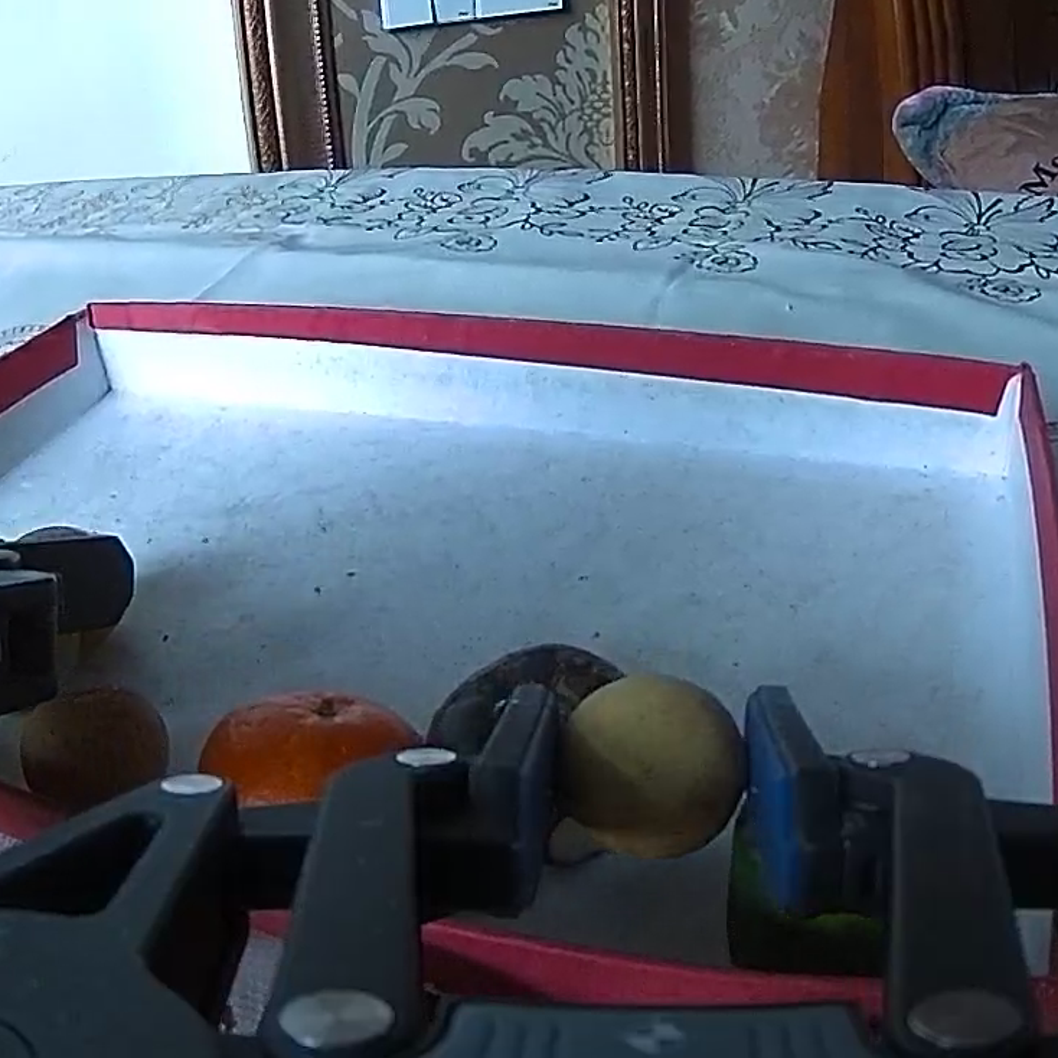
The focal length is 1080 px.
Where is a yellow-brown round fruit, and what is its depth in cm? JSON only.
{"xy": [655, 756], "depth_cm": 12.8}
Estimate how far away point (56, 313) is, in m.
0.439
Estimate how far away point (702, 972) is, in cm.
12.2
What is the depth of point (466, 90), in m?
0.951
